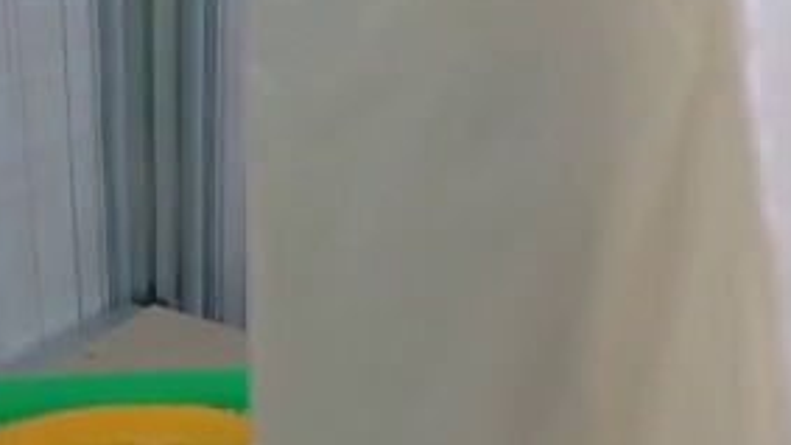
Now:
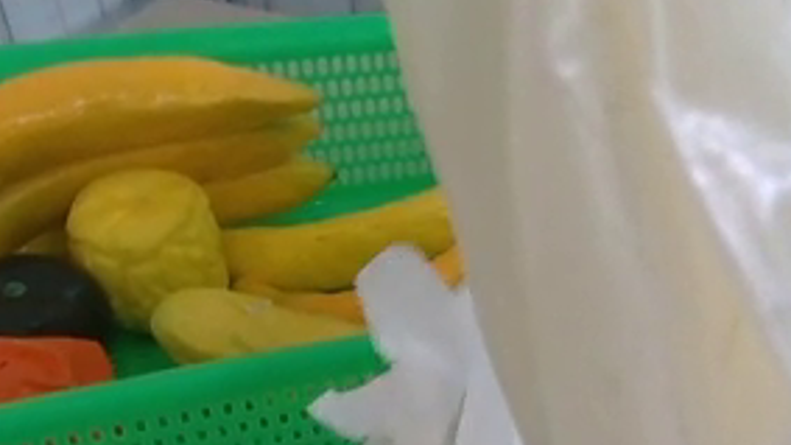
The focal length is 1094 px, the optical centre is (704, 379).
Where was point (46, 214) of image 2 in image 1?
out of view
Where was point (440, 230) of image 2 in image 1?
out of view
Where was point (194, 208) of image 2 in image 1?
out of view
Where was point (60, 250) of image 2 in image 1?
out of view
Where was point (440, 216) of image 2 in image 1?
out of view
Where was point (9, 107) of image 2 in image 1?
out of view
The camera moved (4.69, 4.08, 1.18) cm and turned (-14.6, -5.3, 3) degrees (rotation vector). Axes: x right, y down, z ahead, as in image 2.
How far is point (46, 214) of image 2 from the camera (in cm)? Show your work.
In image 1: out of view, so can't triangulate
Depth by eye ≈ 48.1 cm
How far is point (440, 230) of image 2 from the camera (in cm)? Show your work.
In image 1: out of view, so can't triangulate
Depth by eye ≈ 55.0 cm
